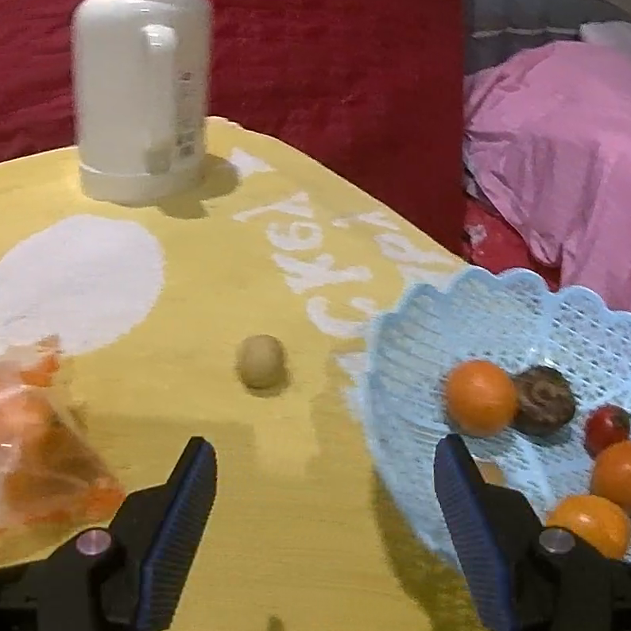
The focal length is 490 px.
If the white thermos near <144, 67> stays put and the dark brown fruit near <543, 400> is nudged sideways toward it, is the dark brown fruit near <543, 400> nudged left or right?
left

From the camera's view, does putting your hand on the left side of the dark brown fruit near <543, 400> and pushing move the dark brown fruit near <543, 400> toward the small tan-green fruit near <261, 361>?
no

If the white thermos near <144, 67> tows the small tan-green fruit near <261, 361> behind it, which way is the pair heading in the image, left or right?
left

